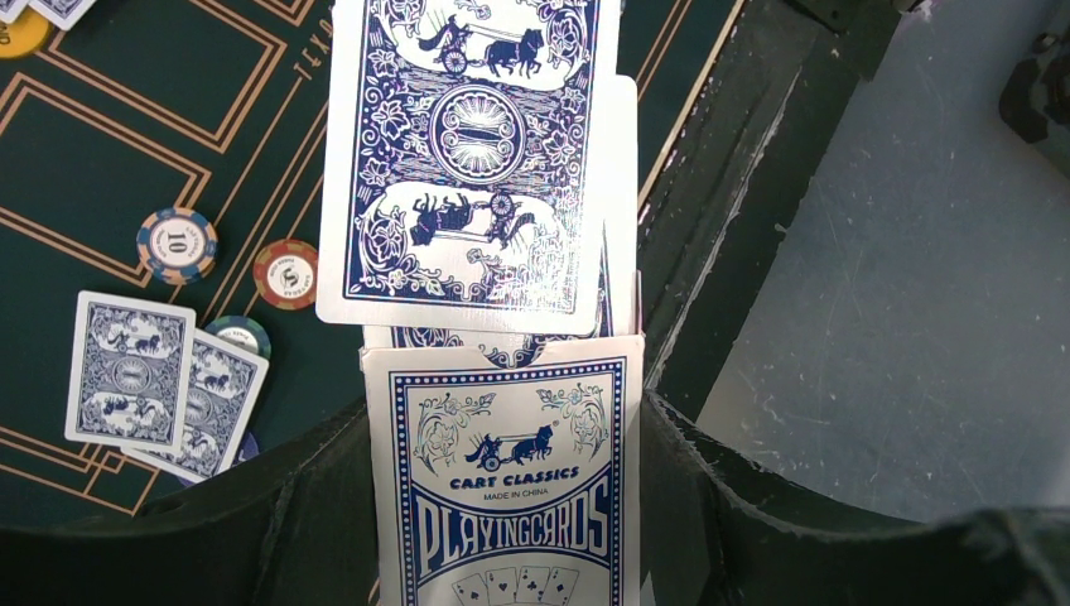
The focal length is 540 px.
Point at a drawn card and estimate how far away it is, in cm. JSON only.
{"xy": [131, 333], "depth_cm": 30.4}
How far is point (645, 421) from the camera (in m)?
0.126
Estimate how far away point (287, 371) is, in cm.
33.7
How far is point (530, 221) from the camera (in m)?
0.121
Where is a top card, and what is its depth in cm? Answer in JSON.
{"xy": [462, 211], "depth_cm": 11.7}
